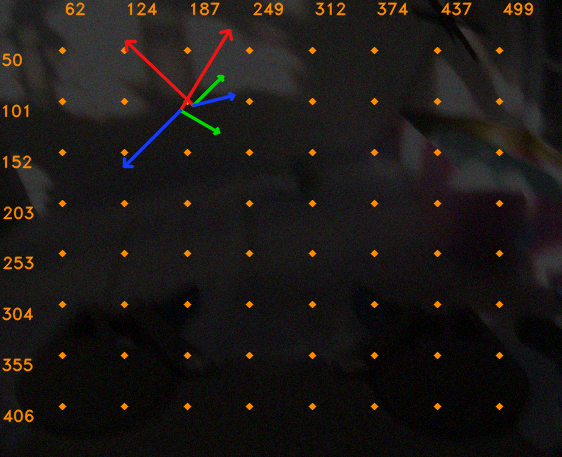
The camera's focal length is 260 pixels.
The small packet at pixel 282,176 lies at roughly 28cm from the camera.
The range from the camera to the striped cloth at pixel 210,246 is 23cm.
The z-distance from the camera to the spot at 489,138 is 35cm.
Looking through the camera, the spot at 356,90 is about 36cm away.
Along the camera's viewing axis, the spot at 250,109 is 35cm out.
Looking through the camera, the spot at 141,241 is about 25cm away.
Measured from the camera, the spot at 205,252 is 22cm away.
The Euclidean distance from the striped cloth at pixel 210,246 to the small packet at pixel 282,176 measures 11cm.
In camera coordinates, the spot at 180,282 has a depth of 20cm.
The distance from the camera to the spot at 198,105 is 34cm.
